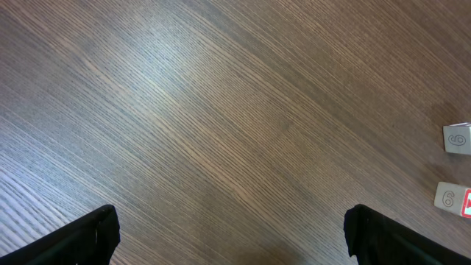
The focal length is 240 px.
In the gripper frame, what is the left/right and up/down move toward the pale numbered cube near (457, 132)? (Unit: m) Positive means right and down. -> 0.24, 0.04
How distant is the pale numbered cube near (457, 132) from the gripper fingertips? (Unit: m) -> 0.29
